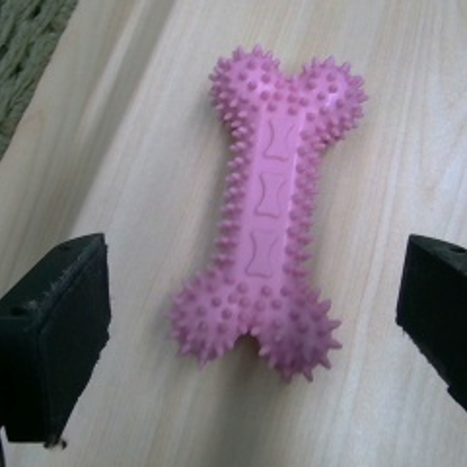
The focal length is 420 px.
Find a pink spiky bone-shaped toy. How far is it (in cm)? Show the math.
Location: (288, 113)
Opposite edges: (253, 335), (294, 76)
Size in the image = √((294 − 253)² + (335 − 76)²) = 262 px
True size ≈ 9.3 cm
Depth = focal length × true size / size in the image = 420 × 9.3 / 262 = 14.9 cm
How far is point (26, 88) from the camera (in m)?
0.18
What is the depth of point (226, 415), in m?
0.16
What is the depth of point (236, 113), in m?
0.16
